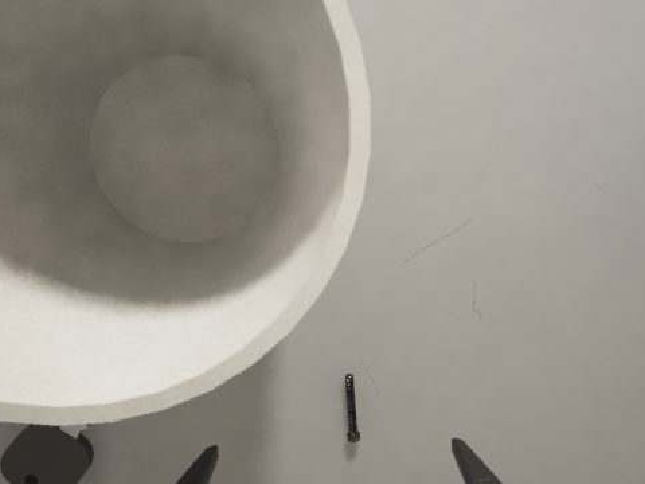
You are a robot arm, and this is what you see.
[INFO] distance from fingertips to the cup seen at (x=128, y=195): 9.8 centimeters
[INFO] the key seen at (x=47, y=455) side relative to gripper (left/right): left
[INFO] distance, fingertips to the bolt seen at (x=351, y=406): 2.1 centimeters
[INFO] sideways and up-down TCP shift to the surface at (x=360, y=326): 0.9 centimeters right, then 2.8 centimeters up
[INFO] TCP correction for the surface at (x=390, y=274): 1.9 centimeters right, then 4.6 centimeters up
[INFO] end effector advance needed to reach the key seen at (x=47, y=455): 1.2 centimeters
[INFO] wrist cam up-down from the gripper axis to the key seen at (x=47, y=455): 0.8 centimeters down
